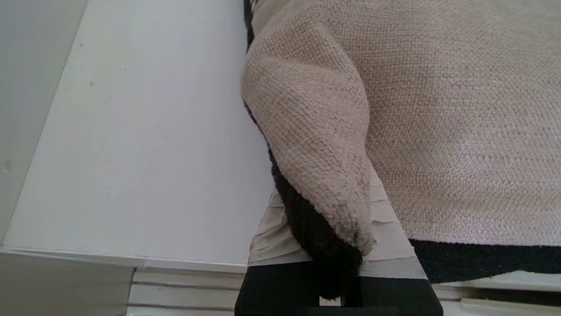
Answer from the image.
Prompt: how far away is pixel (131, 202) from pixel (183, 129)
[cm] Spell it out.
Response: Seven centimetres.

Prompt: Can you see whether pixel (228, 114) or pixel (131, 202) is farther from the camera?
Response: Pixel (228, 114).

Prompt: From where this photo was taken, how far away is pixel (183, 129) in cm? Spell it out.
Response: Twenty-seven centimetres.

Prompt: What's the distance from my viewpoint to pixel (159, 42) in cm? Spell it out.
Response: Thirty centimetres.

